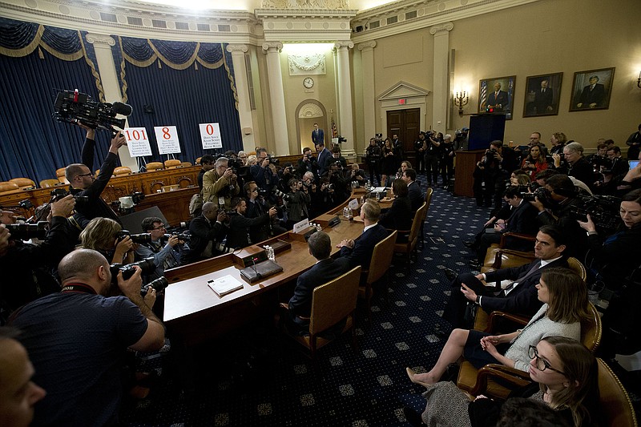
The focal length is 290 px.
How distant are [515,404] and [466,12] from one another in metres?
11.3

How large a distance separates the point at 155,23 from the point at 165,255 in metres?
9.61

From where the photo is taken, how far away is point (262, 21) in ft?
33.1

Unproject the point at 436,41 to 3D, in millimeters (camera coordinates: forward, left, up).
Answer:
(9711, -3900, 5803)

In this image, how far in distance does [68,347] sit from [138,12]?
10898mm

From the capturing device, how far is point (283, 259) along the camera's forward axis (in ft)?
9.88

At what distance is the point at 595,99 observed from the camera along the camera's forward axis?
772 cm

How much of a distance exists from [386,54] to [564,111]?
19.9ft

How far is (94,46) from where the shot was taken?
26.8ft

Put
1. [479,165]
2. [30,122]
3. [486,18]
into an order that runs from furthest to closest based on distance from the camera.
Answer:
[486,18] → [30,122] → [479,165]

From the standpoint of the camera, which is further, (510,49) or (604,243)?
(510,49)

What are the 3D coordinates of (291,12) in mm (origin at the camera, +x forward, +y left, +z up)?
(10031, 1018, 6999)

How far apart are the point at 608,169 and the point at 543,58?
20.6ft

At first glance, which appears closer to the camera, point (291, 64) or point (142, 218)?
point (142, 218)

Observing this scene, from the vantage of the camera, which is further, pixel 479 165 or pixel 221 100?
pixel 221 100

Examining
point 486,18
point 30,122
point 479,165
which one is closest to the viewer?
point 479,165

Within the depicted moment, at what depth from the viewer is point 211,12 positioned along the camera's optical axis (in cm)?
961

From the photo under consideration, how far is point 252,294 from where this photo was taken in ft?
7.74

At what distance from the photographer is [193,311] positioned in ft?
6.97

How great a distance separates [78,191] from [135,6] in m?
8.58

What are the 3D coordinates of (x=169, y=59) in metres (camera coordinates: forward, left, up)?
(9.56, 5.01, 5.10)

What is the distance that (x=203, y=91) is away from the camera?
33.7 feet

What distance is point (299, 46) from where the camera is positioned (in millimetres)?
11367
